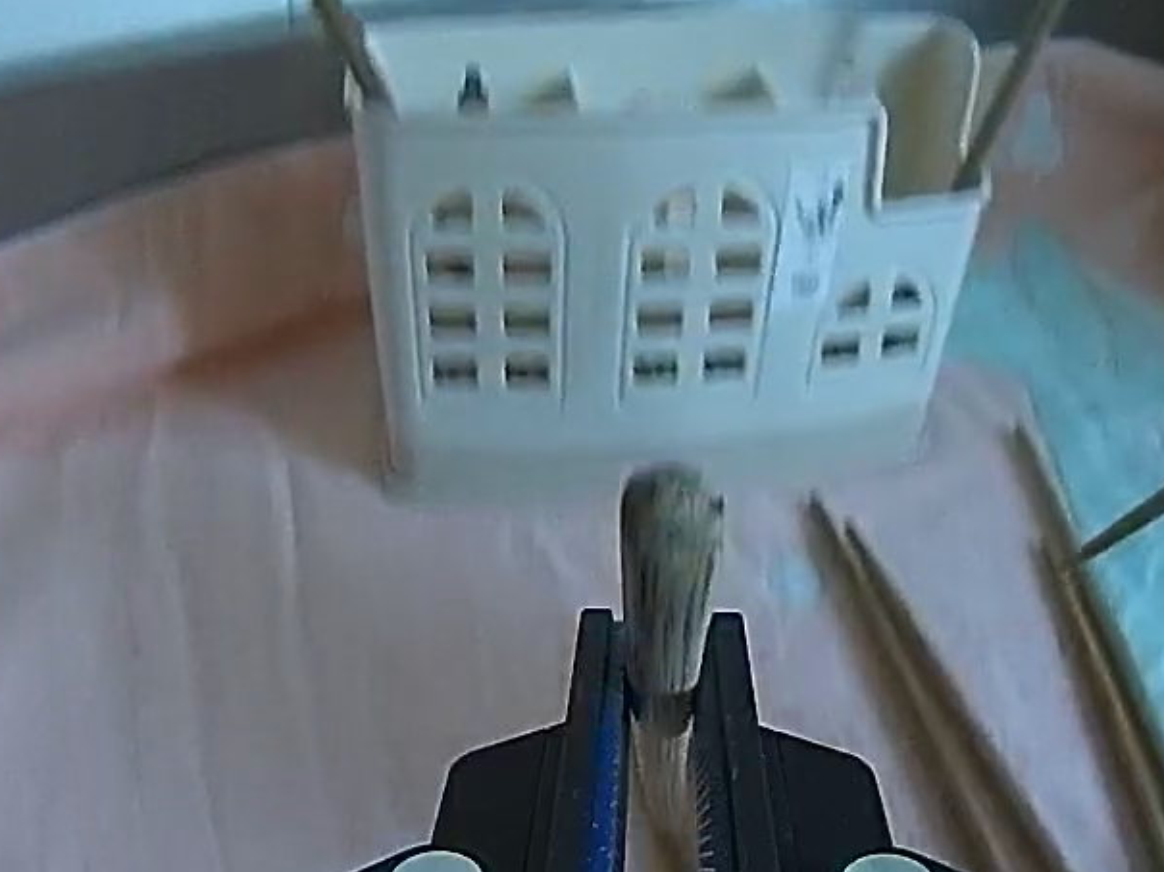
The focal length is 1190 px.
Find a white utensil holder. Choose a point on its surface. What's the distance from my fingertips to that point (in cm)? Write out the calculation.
Where the fingertips would meet: at (662, 658), depth ≈ 13.1 cm
White utensil holder: at (645, 239), depth ≈ 33.6 cm
Ahead = object depth - fingertip depth = 33.6 - 13.1 = 20.5 cm
Right of the fingertips ≈ -0.5 cm
Down from the fingertips ≈ -6.6 cm
Distance = √(ahead² + right² + down²) = √(20.5² + (-0.5)² + (-6.6)²) = 21.5 cm
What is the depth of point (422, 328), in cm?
34.8
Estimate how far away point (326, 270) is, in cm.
44.3
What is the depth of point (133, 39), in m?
0.402
